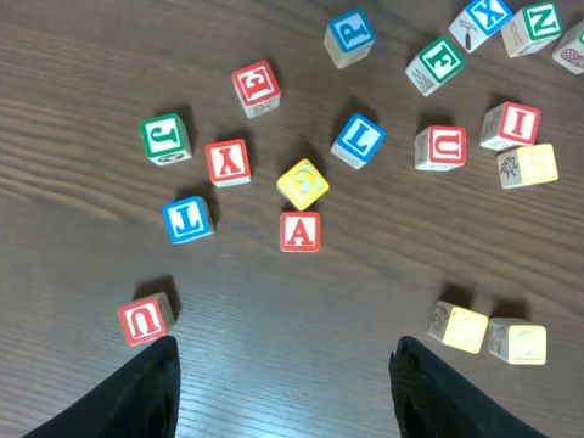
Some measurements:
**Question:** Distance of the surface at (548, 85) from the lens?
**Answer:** I'd say 354mm.

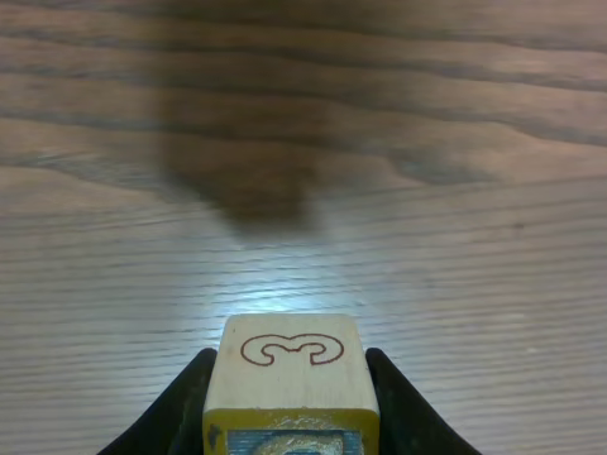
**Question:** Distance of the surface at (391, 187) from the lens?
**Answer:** I'd say 143mm.

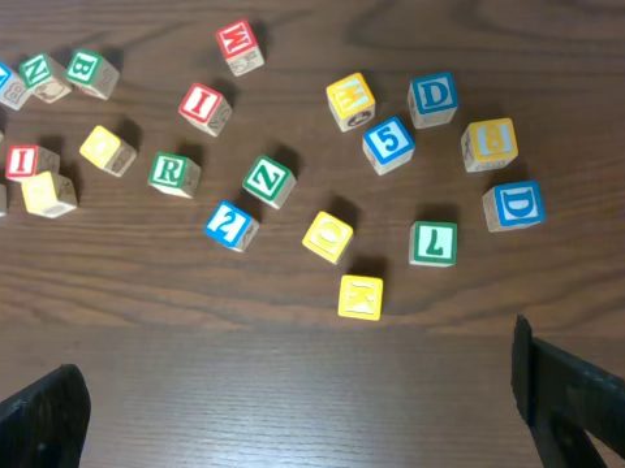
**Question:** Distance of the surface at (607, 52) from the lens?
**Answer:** I'd say 351mm.

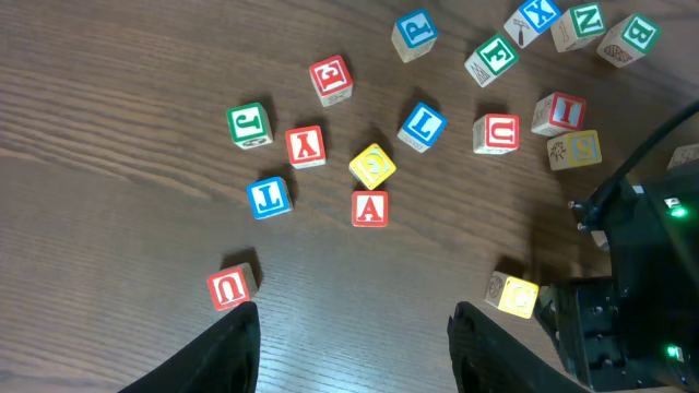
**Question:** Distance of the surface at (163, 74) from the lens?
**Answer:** I'd say 333mm.

